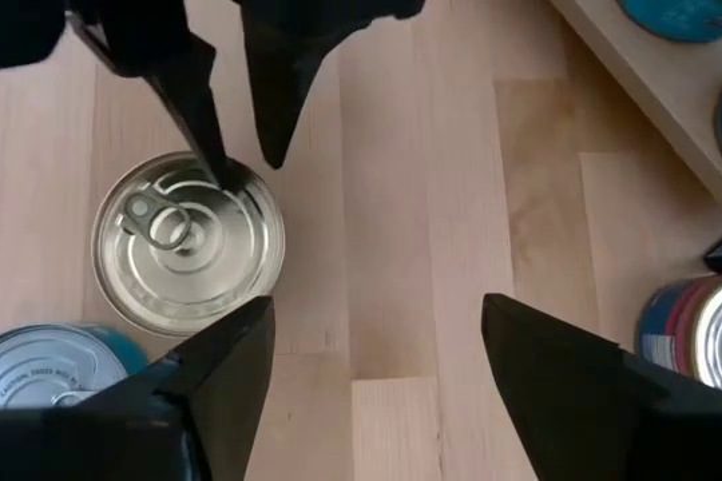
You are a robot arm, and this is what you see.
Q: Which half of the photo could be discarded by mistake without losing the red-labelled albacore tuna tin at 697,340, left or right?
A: left
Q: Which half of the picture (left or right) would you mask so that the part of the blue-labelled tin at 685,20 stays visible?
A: left
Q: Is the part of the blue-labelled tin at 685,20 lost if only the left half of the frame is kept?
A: yes
